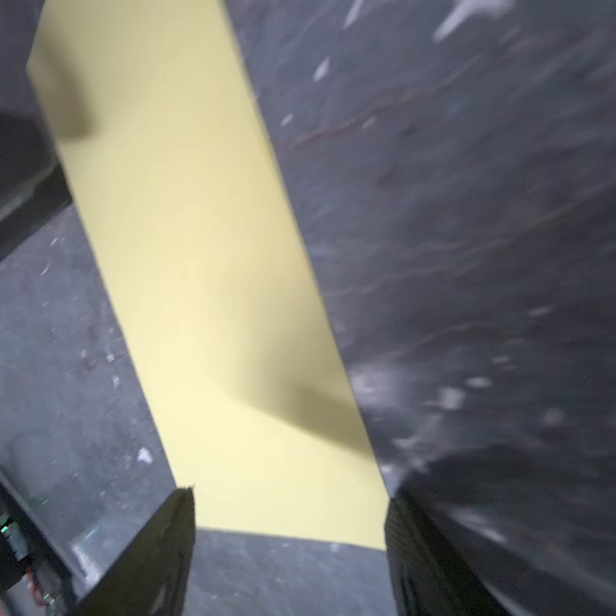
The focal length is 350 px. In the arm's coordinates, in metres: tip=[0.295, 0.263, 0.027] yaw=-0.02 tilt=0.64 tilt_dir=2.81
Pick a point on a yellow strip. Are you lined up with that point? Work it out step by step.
Yellow strip: at (136, 71)
Going straight down, the gripper lands at: (321, 467)
Offset right in the image: about -0.069 m
Offset up in the image: about 0.113 m
Image right, in the arm's axes = (cos(yaw), sin(yaw)) = (cos(-0.02), sin(-0.02)) = (1.000, -0.020)
Image up, in the arm's axes = (-sin(yaw), cos(yaw)) = (0.020, 1.000)
Move = offset right * image right + offset up * image up = -0.069 * (1.000, -0.020) + 0.113 * (0.020, 1.000) = (-0.067, 0.114) m
New position = tip + move = (0.295, 0.263) + (-0.067, 0.114) = (0.228, 0.377) m
Length of the move = sqrt((-0.067)^2 + 0.114^2) = 0.132 m
Lined up (within 0.02 m)? 0.132 >= 0.02, so no
